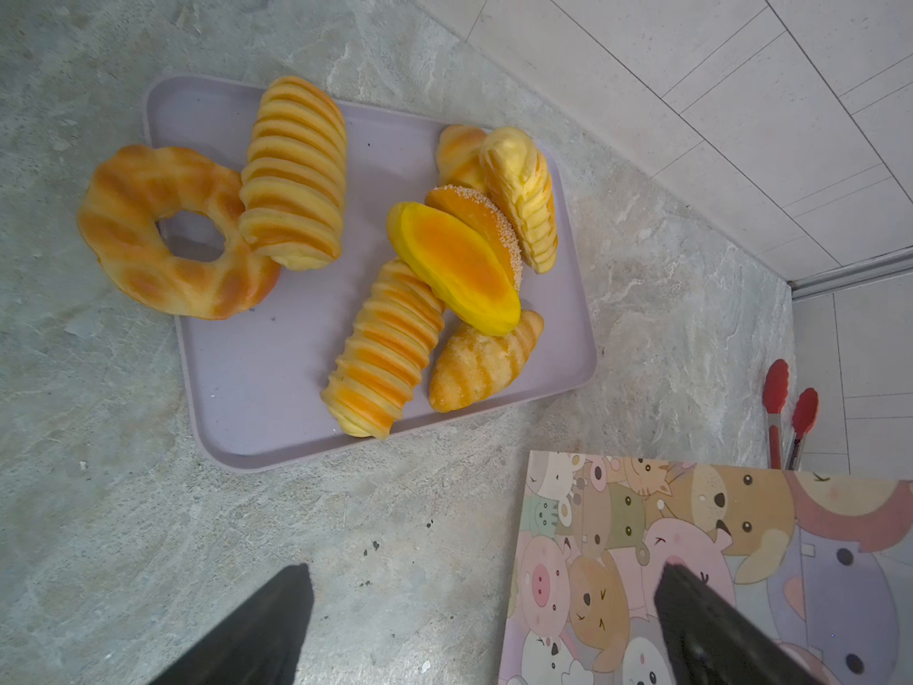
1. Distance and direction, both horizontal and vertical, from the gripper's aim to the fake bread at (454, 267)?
left 21 mm, up 19 mm
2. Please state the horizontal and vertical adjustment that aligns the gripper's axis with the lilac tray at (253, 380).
left 165 mm, down 47 mm
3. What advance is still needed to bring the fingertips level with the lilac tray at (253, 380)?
about 183 mm
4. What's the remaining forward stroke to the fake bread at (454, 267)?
about 225 mm
